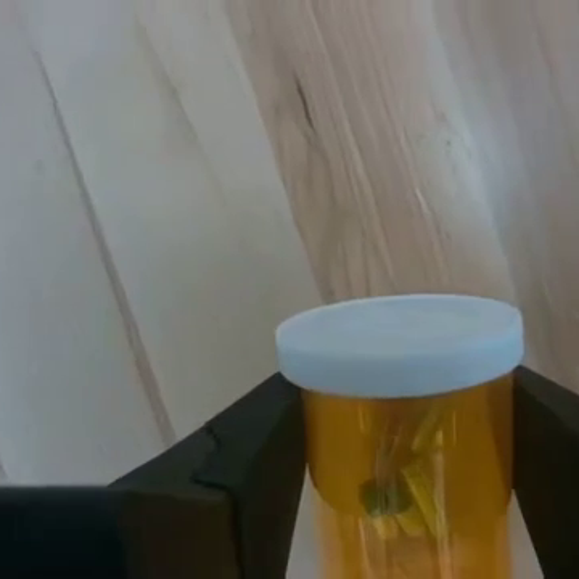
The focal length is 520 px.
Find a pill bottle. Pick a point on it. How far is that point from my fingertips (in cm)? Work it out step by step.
Where the fingertips would meet: at (405, 380), depth ~ 10.9 cm
Pill bottle: at (401, 362), depth ~ 7.6 cm
Ahead = object depth - fingertip depth = 7.6 - 10.9 = -3.3 cm
Right of the fingertips ~ -0.4 cm
Down from the fingertips ~ -0.8 cm
Distance = sqrt(ahead**2 + right**2 + down**2) = sqrt((-3.3)**2 + (-0.4)**2 + (-0.8)**2) = 3.4 cm
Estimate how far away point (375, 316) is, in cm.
9.9
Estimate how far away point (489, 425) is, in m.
0.08
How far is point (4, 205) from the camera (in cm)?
12.2
